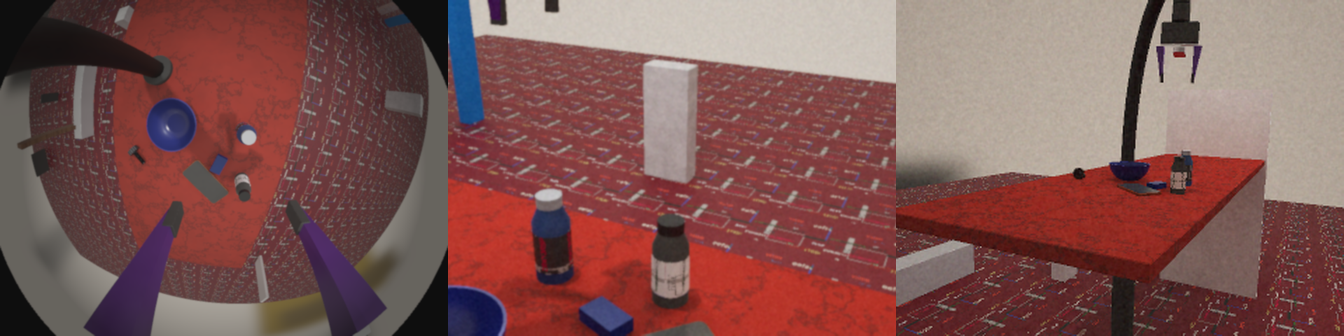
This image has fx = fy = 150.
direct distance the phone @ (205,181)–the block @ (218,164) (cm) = 7.5
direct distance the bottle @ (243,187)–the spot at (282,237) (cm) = 174.3
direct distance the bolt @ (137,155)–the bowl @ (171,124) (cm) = 14.9
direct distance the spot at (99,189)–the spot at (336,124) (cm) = 294.3
